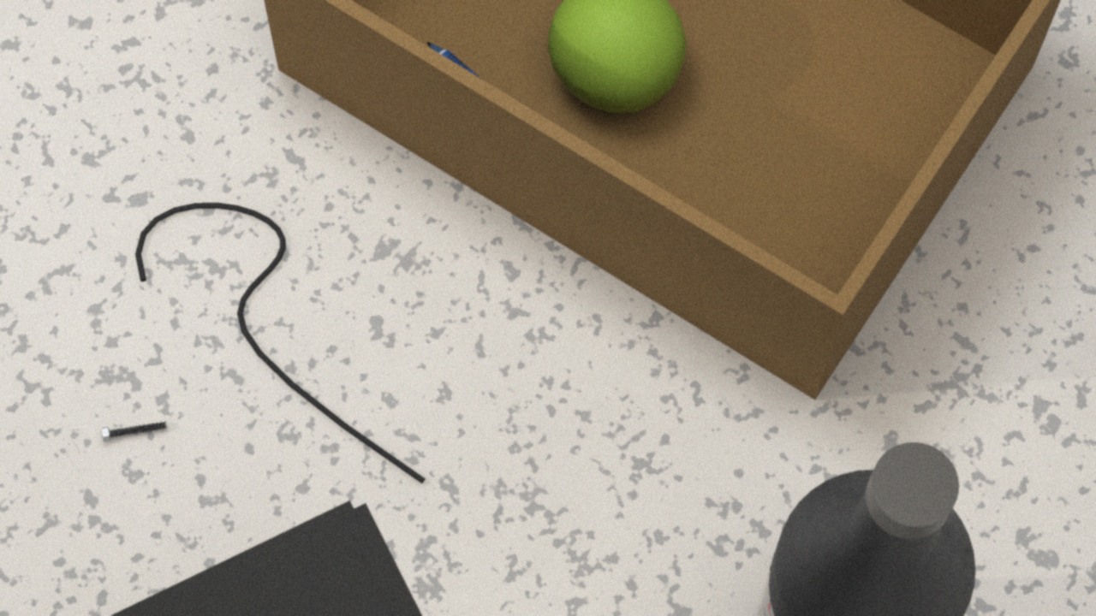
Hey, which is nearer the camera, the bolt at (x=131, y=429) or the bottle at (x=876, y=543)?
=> bottle
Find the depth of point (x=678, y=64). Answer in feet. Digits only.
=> 4
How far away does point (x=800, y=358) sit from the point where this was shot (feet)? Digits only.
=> 4
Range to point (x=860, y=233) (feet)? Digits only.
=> 4
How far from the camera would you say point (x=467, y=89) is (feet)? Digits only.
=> 4
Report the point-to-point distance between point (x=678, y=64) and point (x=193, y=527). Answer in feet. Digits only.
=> 1
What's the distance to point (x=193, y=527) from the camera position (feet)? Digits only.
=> 4
